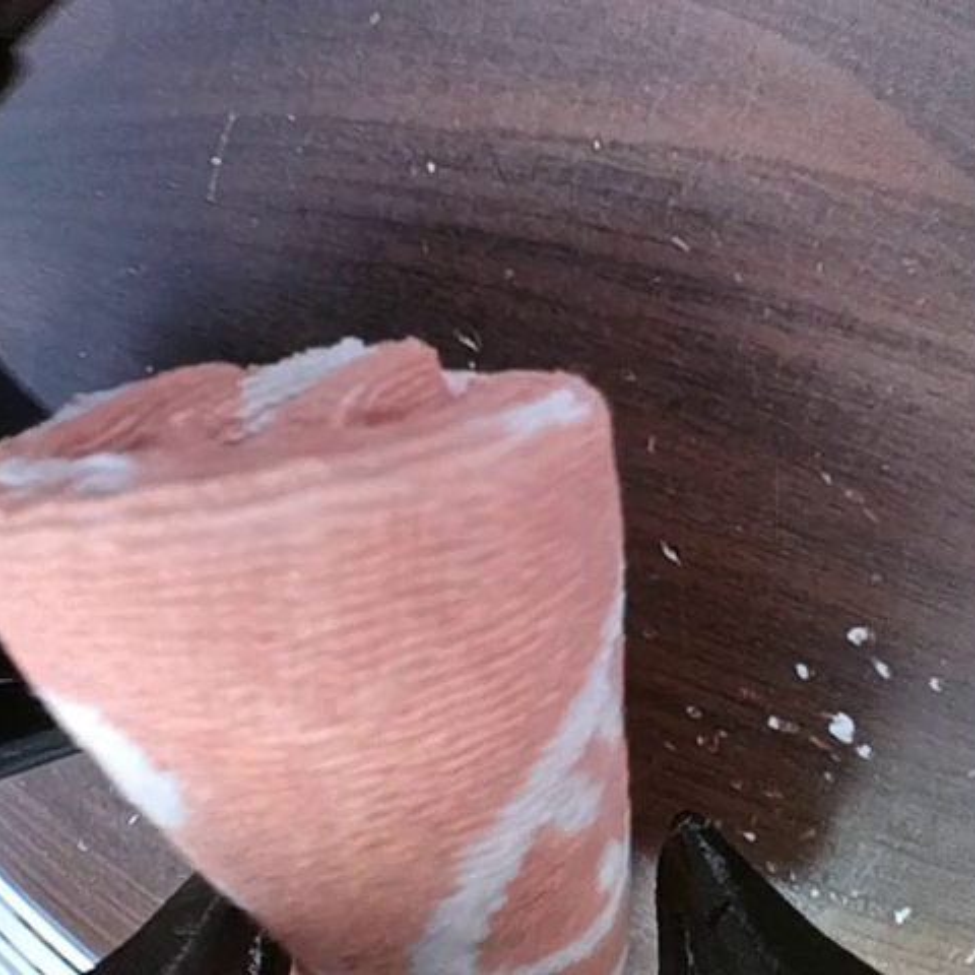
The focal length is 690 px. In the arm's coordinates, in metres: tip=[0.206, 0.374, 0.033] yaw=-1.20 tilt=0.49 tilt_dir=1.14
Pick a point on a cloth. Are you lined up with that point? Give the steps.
Cloth: at (309, 590)
Going straight down, the gripper lands at: (514, 787)
Gap right in the image ≈ 0.003 m
Gap up in the image ≈ 0.050 m
Image right, in the arm's axes = (cos(yaw), sin(yaw)) = (cos(-1.20), sin(-1.20)) = (0.362, -0.932)
Image up, in the arm's axes = (-sin(yaw), cos(yaw)) = (0.932, 0.362)
Move = gap right × image right + gap up × image up = 0.003 × (0.362, -0.932) + 0.050 × (0.932, 0.362) = (0.048, 0.015) m
Target = tip + move = (0.206, 0.374) + (0.048, 0.015) = (0.254, 0.389) m
Length of the move = √(0.048² + 0.015²) = 0.050 m
Lined up (within 0.02 m)? 0.050 ≥ 0.02, so no
